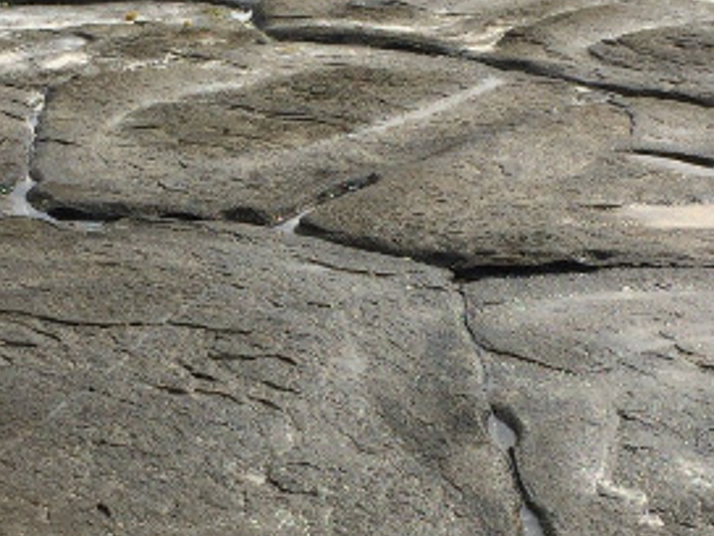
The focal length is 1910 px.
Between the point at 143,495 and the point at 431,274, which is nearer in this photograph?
the point at 143,495

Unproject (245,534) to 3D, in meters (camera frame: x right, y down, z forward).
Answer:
(-0.14, 0.34, 2.45)

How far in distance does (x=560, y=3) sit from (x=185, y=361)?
2712mm

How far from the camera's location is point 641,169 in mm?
3946

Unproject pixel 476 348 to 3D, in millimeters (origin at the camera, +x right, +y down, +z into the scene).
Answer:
(191, 129, 3073)

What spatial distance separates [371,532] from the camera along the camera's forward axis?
2474 mm

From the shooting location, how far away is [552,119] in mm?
4262

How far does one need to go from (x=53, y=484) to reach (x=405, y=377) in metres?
0.63

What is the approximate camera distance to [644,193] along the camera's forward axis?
12.5 feet

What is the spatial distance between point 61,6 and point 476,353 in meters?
2.83

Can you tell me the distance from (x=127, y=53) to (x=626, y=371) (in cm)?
216

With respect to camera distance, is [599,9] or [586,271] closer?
[586,271]

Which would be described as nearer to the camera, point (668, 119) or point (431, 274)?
point (431, 274)

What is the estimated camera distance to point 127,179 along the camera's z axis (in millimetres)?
3791

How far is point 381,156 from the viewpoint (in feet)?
13.1

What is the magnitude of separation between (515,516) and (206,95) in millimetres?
2058

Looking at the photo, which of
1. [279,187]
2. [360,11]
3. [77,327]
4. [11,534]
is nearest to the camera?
[11,534]

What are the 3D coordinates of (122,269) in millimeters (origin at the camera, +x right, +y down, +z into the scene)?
(-409, 2, 3309)

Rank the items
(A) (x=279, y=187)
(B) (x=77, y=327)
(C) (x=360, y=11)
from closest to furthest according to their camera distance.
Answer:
(B) (x=77, y=327) → (A) (x=279, y=187) → (C) (x=360, y=11)

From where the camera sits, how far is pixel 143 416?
2755 millimetres

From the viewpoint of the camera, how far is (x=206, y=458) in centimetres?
264

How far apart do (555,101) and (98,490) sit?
2.14m

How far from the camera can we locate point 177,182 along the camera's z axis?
378 centimetres
